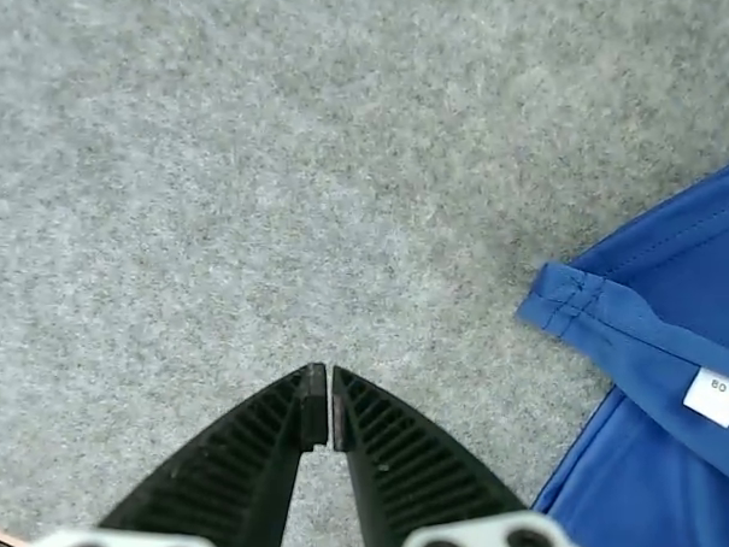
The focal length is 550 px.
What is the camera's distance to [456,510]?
8.2cm

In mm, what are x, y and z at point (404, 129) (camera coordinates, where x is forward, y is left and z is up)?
(195, -14, 51)

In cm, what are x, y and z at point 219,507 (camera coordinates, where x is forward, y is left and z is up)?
(8.2, 2.2, -3.5)

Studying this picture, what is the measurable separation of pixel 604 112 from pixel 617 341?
0.083 meters

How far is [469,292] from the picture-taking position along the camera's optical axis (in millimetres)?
210

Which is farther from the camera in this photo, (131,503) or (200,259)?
(200,259)

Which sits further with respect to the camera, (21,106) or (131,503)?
(21,106)

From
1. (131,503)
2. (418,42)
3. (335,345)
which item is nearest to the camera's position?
(131,503)

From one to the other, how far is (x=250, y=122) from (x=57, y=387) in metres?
0.134

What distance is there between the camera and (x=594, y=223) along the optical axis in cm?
20.2

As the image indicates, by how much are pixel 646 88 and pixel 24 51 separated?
21.6cm

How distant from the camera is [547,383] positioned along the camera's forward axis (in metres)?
0.219

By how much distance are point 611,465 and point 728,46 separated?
0.526 feet

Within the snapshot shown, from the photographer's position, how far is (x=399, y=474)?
9.2 centimetres

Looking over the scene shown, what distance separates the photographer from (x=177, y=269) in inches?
8.24

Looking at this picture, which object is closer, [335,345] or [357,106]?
[357,106]

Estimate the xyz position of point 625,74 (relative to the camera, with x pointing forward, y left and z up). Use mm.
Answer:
(189, -89, 68)

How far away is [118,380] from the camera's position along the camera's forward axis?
0.726 feet

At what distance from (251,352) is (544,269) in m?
0.117

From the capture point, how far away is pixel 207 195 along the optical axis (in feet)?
0.663

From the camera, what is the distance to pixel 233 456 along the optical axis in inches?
3.68

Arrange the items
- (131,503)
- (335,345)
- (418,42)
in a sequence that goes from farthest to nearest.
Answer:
(335,345)
(418,42)
(131,503)

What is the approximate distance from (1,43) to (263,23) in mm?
94
